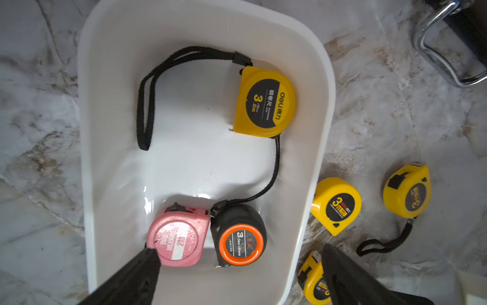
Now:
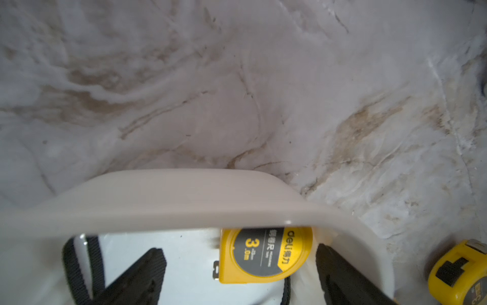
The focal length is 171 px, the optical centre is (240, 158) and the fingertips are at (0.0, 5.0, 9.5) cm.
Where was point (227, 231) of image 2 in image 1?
[243, 84]
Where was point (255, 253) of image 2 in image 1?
[259, 106]
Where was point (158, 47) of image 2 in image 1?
out of view
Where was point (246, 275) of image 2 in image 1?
[252, 125]
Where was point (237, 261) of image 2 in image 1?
[247, 111]
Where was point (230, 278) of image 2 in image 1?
[241, 126]
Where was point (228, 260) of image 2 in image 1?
[242, 109]
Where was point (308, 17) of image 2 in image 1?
out of view
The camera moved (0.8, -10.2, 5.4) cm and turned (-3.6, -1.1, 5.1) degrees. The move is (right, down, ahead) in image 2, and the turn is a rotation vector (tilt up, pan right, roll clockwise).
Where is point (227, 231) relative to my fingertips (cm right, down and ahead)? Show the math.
Match in image 1: (243, 84)
Lens distortion: small, but non-square pixels can throw off triangulation
Depth by eye ≈ 8.8 cm
Right of the camera ≈ -0.7 cm
Down from the camera ≈ 3.5 cm
From the fingertips = (right, down, depth) − fingertips = (-0.7, 3.5, 8.8) − (0.0, 5.0, 9.5) = (-0.7, -1.5, -0.7) cm
Between the fingers? maybe
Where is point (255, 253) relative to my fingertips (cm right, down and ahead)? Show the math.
Match in image 1: (259, 106)
Lens distortion: small
Without the rotation = (259, 106) rotated by (3.6, 1.1, -5.1) degrees = (257, 92)
Shift in y = 92 − 253 = -161 px
Pixels from centre = 92 − 158 = -66 px
Depth = (focal length × move down − pixels from centre × move ahead) ÷ shift = (171 × (-10.2) − (-66) × 5.4) ÷ (-161) = (-1744.2 − (-356.4)) ÷ (-161) = -1387.8 ÷ (-161) = 8.6 cm
Right of the camera ≈ 0.7 cm
Down from the camera ≈ 4.4 cm
From the fingertips = (right, down, depth) − fingertips = (0.7, 4.4, 8.6) − (0.0, 5.0, 9.5) = (0.7, -0.6, -0.9) cm
Between the fingers? yes
